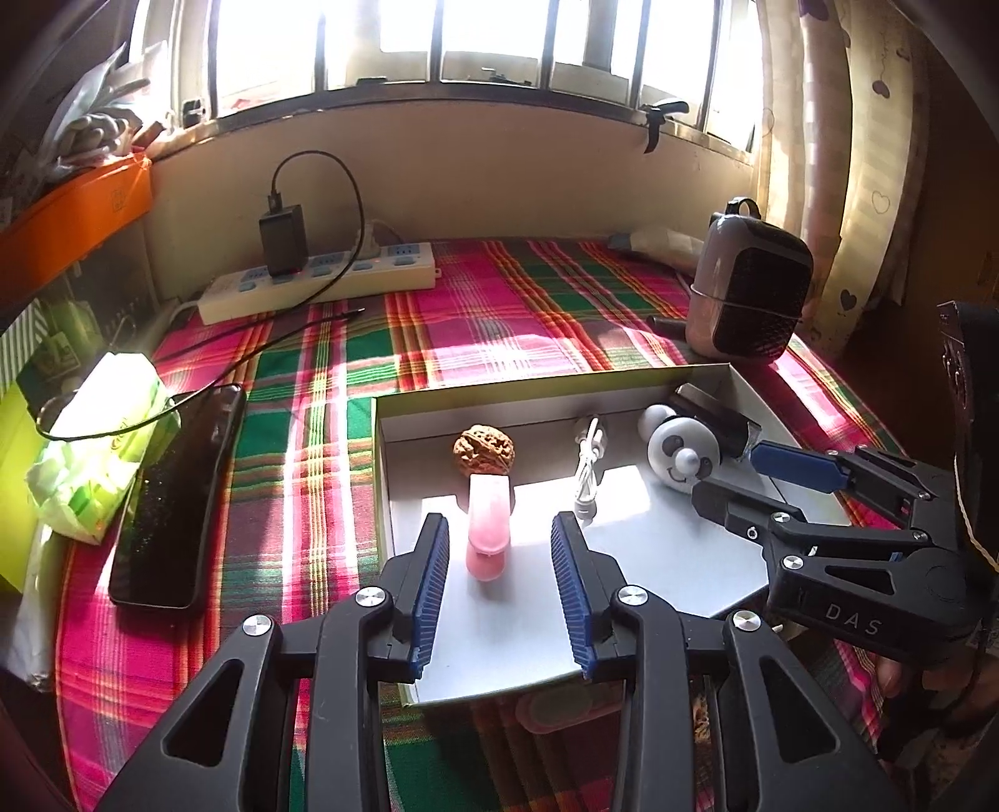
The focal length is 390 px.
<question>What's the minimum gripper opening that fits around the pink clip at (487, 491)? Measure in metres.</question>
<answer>0.017 metres</answer>
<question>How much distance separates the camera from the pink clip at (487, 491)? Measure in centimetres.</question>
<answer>16.9 centimetres</answer>
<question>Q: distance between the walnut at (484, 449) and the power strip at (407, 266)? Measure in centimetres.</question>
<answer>23.5 centimetres</answer>
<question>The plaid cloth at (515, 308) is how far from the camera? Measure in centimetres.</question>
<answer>33.8 centimetres</answer>
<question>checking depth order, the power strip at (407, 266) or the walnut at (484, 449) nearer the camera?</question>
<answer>The walnut</answer>
